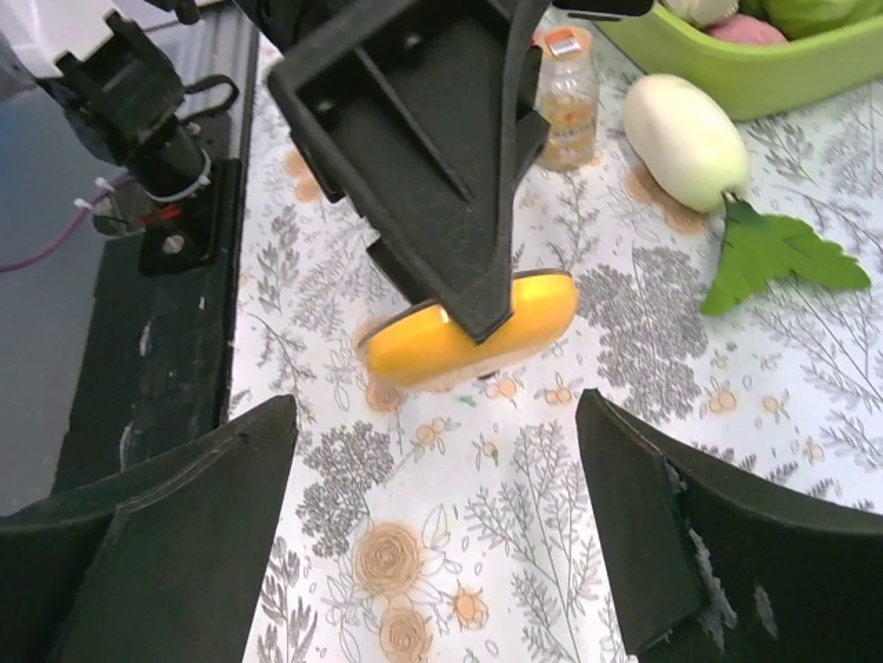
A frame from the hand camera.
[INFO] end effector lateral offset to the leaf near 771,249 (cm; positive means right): 20.3
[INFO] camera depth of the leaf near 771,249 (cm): 32.9
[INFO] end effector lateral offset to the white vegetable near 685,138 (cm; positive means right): 16.4
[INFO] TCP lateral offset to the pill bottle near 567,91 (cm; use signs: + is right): 8.7
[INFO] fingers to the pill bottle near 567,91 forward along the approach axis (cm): 28.9
